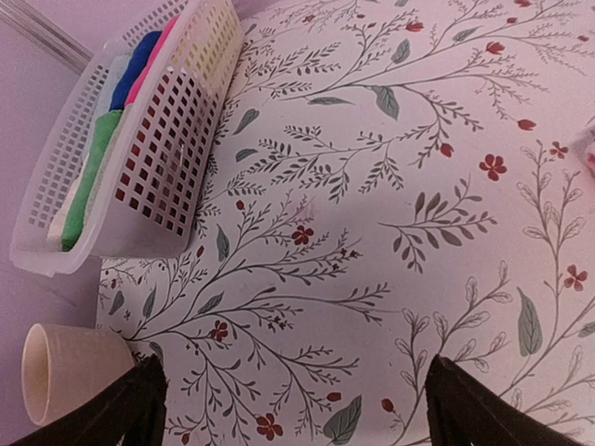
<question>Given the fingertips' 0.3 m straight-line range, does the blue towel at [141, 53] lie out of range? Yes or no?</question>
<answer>Yes.</answer>
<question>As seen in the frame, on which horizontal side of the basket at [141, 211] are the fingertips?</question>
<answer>Right.</answer>
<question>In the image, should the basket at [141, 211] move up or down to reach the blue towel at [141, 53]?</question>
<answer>Up.</answer>
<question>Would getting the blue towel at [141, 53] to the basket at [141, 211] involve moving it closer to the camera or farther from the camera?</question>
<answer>Closer.</answer>
